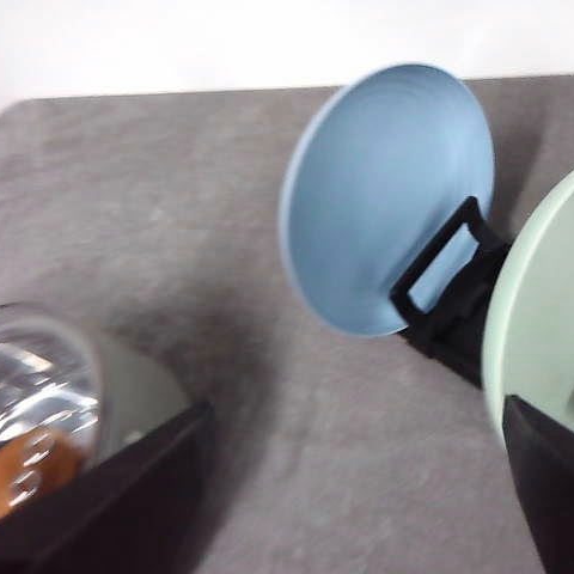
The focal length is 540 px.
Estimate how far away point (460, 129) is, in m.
0.420
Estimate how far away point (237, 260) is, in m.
0.569
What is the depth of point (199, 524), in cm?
43.8
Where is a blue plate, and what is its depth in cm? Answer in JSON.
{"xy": [395, 150], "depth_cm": 40.6}
